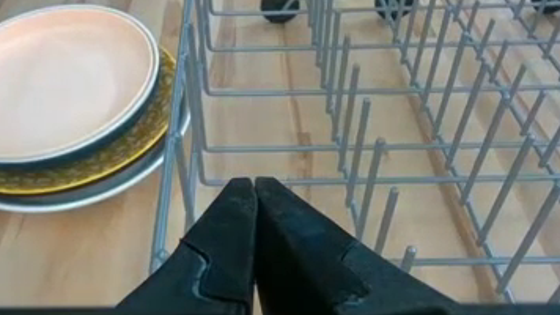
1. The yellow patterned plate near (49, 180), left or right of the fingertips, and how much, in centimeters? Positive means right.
-13.6
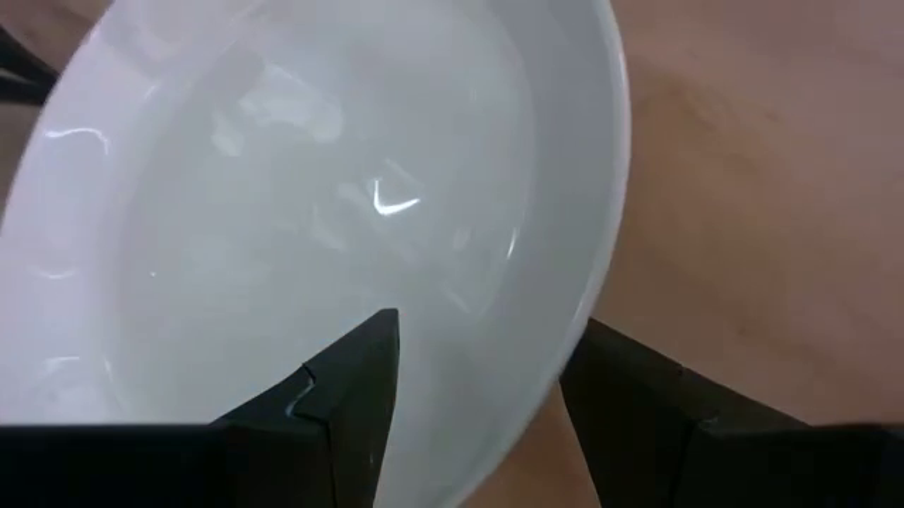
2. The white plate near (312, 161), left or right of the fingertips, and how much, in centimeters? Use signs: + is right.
-5.7
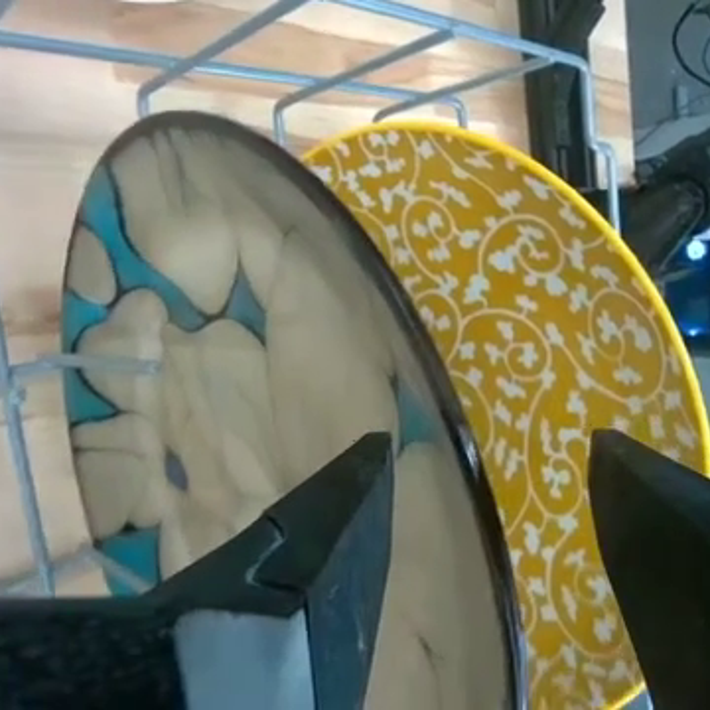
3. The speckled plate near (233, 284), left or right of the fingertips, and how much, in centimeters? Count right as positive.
-6.8
